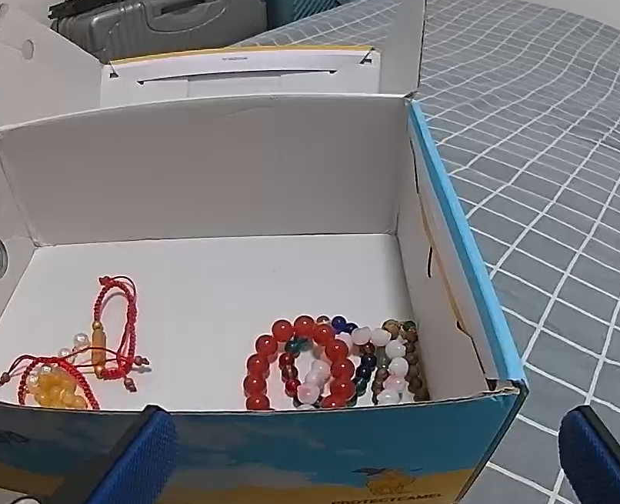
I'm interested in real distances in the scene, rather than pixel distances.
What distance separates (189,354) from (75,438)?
0.484 feet

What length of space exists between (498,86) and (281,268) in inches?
21.79

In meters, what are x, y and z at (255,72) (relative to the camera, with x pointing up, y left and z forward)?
(0.210, 0.069, 0.529)

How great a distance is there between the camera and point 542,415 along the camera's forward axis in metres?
0.243

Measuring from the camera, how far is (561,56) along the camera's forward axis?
81.4 centimetres

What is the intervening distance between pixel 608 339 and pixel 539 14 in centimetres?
100.7

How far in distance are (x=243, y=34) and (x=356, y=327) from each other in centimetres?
88.3

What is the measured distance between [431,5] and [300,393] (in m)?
1.087

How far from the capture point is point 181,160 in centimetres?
34.0

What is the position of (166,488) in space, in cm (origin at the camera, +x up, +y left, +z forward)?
(-10.4, 6.8, 18.8)

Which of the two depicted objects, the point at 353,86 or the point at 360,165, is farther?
the point at 353,86

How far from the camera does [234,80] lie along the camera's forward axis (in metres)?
0.530

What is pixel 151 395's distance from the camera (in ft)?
0.894

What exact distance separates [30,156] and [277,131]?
0.204 m

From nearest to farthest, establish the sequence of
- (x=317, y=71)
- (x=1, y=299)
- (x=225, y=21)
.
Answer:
(x=1, y=299)
(x=317, y=71)
(x=225, y=21)

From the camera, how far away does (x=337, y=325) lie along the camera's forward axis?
0.300 metres

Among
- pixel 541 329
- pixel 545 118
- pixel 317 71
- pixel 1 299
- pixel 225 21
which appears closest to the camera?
pixel 541 329

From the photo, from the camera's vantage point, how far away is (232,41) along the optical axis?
0.967 meters

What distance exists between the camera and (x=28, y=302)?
0.338 m

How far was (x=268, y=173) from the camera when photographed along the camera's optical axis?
1.141 ft

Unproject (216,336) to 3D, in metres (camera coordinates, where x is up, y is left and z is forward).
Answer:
(-0.055, 0.062, 0.306)

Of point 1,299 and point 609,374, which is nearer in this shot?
point 609,374

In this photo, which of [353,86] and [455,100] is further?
[455,100]
